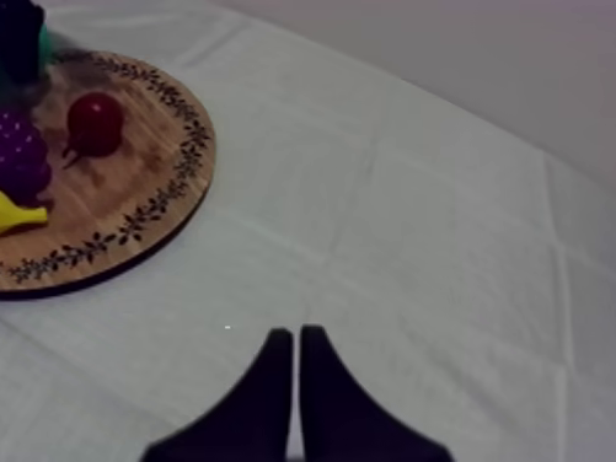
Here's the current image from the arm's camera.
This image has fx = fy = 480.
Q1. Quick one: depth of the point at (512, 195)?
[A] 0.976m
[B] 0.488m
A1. [B] 0.488m

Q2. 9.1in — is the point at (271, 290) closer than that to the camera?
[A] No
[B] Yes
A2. [A] No

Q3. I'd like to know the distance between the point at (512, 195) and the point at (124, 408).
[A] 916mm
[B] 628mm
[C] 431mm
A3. [C] 431mm

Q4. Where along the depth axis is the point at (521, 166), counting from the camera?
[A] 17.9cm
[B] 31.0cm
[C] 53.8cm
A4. [C] 53.8cm

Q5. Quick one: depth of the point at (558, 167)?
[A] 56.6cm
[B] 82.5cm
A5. [A] 56.6cm

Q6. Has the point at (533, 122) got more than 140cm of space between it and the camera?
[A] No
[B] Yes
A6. [A] No

